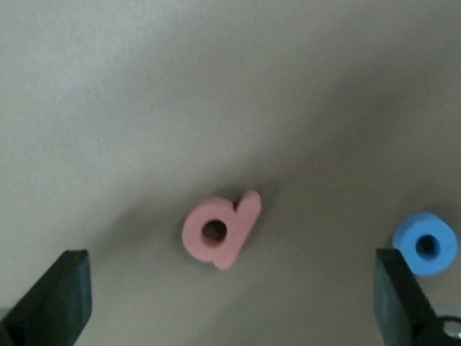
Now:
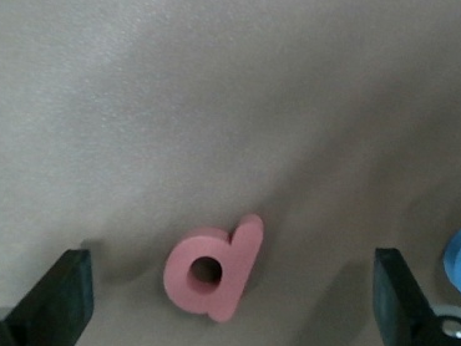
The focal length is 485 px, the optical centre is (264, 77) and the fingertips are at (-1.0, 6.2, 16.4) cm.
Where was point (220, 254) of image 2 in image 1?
[227, 218]
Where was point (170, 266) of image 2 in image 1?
[187, 225]
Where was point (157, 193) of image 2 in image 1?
[181, 167]
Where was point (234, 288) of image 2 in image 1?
[235, 245]
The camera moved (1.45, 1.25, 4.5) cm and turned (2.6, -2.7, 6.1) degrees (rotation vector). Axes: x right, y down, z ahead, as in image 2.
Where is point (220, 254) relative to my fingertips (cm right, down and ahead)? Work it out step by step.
Match in image 1: (227, 218)
Lens distortion: small
With the camera's turn undone = (227, 218) rotated by (-2.6, 2.7, -6.1) degrees = (266, 244)
Shift in x = 266 - 220 = 46 px
Pixels from centre = 266 - 264 = 2 px
Depth = (focal length × move right - pixels from centre × move ahead) / shift = (485 × 1.45 - 2 × 4.5) / 46 = (703.25 - 9) / 46 = 694.25 / 46 = 15.1 cm
Right of the camera = (x - centre x) × depth / focal length = (220 - 264) × 15.1 / 485 = -1.4 cm
Down from the camera = (y - centre y) × depth / focal length = (254 - 77) × 15.1 / 485 = 5.5 cm
From the fingertips = (right, down, depth) - fingertips = (-1.4, 5.5, 15.1) - (-1.0, 6.2, 16.4) = (-0.4, -0.7, -1.3) cm
Is that point where the fingertips would close? yes
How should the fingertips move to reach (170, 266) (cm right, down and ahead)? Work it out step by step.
Match in image 1: (187, 225)
Lens distortion: small
With the camera's turn undone = (187, 225) rotated by (-2.6, 2.7, -6.1) degrees = (227, 255)
Shift in x = 227 - 170 = 57 px
Pixels from centre = 227 - 264 = -37 px
Depth = (focal length × move right - pixels from centre × move ahead) / shift = (485 × 1.45 - (-37) × 4.5) / 57 = (703.25 - (-166.5)) / 57 = 869.75 / 57 = 15.3 cm
Right of the camera = (x - centre x) × depth / focal length = (170 - 264) × 15.3 / 485 = -3.0 cm
Down from the camera = (y - centre y) × depth / focal length = (266 - 77) × 15.3 / 485 = 6.0 cm
From the fingertips = (right, down, depth) - fingertips = (-3.0, 6.0, 15.3) - (-1.0, 6.2, 16.4) = (-2.0, -0.2, -1.1) cm
Is that point where the fingertips would close? yes
